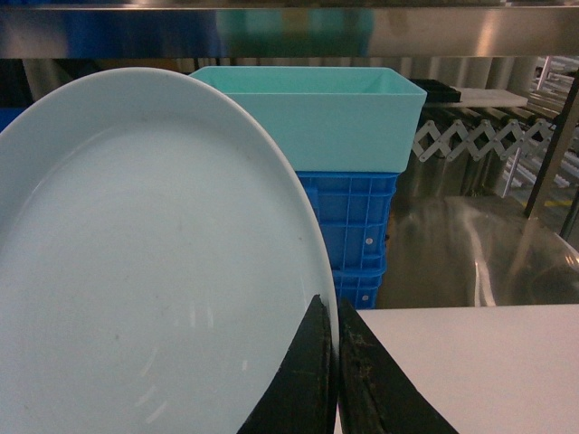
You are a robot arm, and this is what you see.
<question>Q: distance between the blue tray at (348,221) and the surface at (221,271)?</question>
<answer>40.5 cm</answer>
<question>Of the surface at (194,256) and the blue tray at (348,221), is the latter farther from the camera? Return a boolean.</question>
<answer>true</answer>
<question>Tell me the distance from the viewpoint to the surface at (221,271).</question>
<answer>11.9 cm</answer>
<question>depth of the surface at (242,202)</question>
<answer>11.9 cm</answer>
